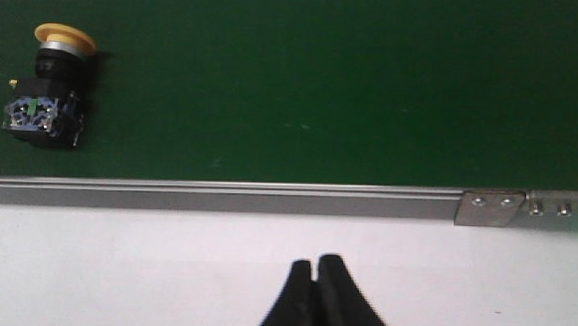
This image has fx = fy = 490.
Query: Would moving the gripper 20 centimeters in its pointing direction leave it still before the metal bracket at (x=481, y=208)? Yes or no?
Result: No
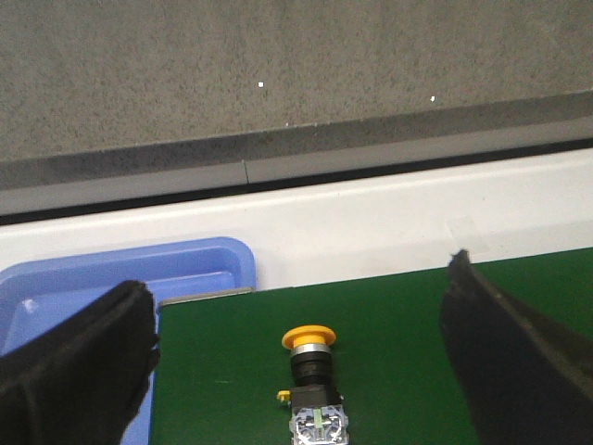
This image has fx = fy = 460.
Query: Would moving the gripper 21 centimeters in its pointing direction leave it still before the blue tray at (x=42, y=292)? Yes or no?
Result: Yes
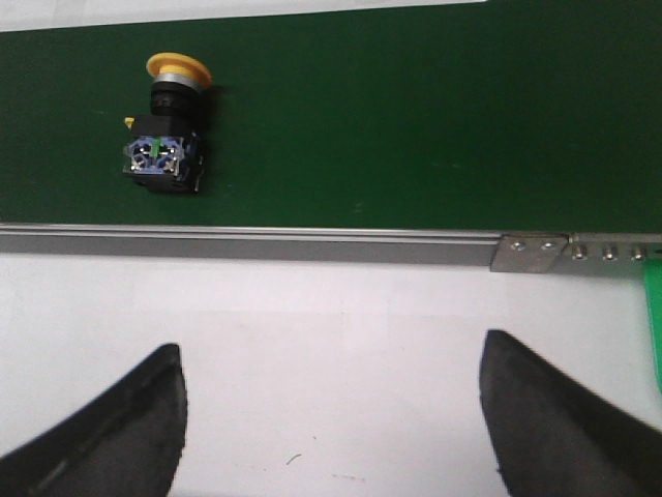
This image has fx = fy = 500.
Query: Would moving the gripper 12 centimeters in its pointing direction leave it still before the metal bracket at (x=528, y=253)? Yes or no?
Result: Yes
